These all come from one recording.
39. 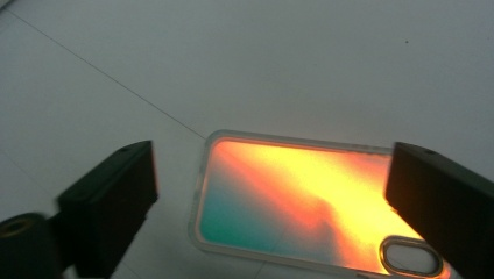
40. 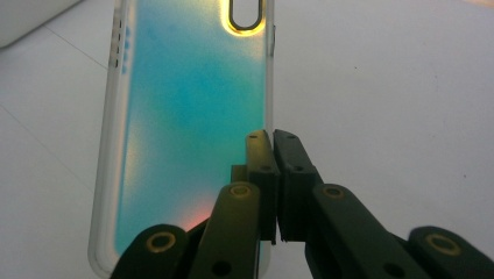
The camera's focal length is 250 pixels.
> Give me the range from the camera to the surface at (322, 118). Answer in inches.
8.9
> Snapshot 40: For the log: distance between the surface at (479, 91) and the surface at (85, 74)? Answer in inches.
15.1
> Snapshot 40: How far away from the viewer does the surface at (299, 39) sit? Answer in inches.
10.7
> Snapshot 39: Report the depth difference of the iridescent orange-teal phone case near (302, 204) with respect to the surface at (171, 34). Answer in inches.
-2.2
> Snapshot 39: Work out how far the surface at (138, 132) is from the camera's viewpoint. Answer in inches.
7.3
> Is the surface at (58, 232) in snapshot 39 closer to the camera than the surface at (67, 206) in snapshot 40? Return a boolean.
true
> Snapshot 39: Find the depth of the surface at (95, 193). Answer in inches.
2.4
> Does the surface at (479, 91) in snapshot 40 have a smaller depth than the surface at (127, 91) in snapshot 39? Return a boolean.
false
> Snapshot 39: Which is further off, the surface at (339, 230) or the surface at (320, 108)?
surface at (320, 108)
